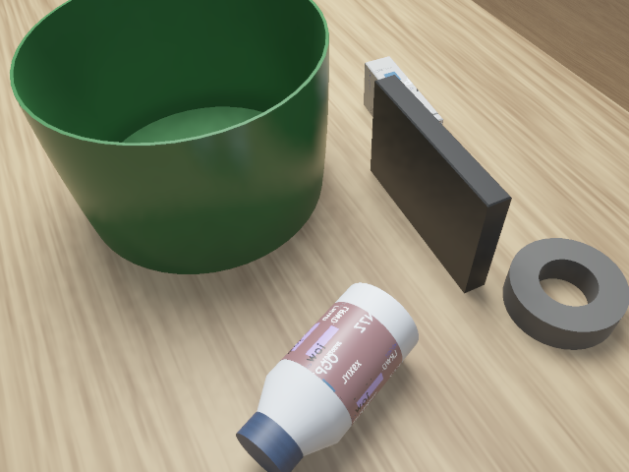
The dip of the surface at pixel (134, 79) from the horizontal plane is 86°.
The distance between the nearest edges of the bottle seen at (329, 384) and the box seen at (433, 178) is 0.055 meters.
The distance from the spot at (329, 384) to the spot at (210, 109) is 0.273 meters.
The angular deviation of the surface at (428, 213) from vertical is 0°.
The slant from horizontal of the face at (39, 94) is 89°.
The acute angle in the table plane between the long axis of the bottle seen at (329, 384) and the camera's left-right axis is 50°.
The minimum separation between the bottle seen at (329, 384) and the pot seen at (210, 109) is 0.064 meters.
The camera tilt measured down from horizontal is 50°.
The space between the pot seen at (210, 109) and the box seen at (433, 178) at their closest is 0.028 meters.
